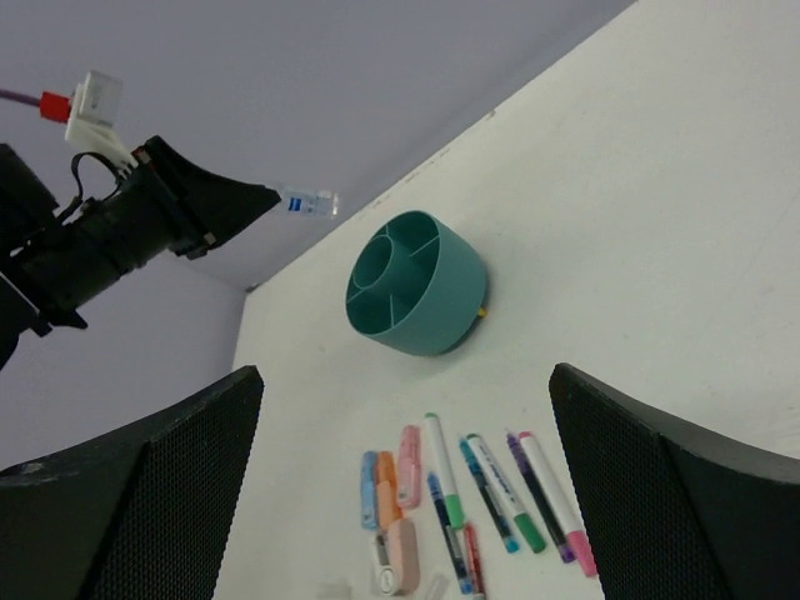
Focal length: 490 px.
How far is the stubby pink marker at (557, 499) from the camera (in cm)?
37.5
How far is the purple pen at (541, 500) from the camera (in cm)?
39.9
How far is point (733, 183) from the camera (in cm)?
39.6
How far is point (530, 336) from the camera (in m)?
0.48
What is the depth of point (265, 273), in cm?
106.0
